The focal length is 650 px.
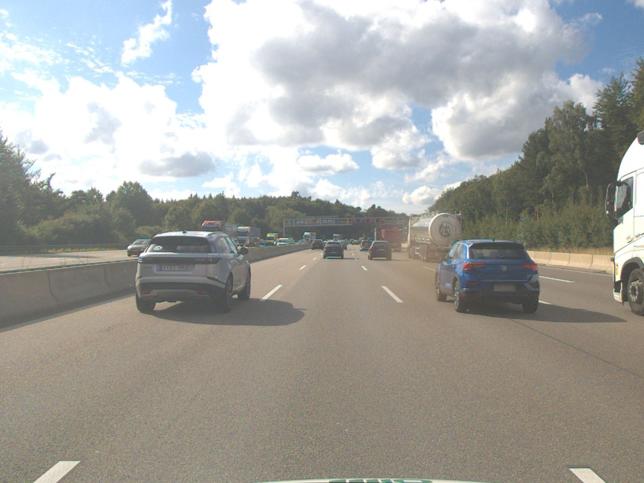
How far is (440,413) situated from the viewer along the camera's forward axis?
5805 millimetres

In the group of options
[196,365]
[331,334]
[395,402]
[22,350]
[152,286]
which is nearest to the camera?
[395,402]

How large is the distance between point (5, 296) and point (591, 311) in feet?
39.5

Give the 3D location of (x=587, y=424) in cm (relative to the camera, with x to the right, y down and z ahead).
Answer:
(226, 148, 547)

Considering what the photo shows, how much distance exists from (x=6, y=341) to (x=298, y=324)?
478 cm

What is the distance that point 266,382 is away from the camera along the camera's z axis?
7.10 m

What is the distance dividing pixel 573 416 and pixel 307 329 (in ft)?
20.0

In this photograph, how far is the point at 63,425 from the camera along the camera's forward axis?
5462mm

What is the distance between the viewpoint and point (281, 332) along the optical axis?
1087 centimetres

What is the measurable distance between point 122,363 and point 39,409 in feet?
7.42

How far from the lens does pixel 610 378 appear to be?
7.18 m

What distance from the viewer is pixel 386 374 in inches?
292

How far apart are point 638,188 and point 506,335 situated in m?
5.65

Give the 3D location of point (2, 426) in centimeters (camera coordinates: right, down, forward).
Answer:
(-259, 143, 539)

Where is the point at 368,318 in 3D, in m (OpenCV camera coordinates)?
(0.92, 1.45, 12.87)

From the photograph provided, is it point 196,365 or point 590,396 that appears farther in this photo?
point 196,365

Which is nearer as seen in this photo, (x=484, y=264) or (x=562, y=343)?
(x=562, y=343)

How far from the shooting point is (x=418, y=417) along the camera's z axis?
18.1 feet

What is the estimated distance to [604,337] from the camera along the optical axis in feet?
33.6

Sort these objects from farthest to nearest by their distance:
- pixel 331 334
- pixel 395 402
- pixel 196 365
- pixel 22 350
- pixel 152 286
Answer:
pixel 152 286 > pixel 331 334 > pixel 22 350 > pixel 196 365 > pixel 395 402

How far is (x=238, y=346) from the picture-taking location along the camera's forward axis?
942 cm

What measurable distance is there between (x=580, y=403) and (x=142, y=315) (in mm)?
9433

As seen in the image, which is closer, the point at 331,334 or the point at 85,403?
the point at 85,403
